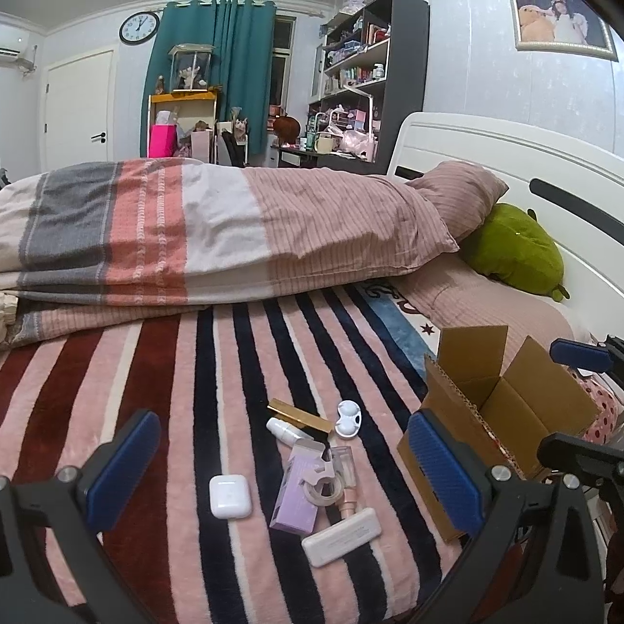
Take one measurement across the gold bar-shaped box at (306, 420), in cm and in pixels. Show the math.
Real size ≈ 8.8 cm
Edges: (268, 404), (330, 431)
Apparent size = √((330 − 268)² + (431 − 404)²) = 68 px
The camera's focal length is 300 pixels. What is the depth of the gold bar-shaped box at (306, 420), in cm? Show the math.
Distance = focal length × real size / apparent size = 300 × 8.8 / 68 = 38.8 cm
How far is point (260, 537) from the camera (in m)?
0.242
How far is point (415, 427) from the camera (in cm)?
10.3
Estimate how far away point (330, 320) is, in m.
0.590
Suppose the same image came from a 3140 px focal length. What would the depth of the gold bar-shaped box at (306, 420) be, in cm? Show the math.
Distance = focal length × real size / apparent size = 3140 × 8.8 / 68 = 406.4 cm
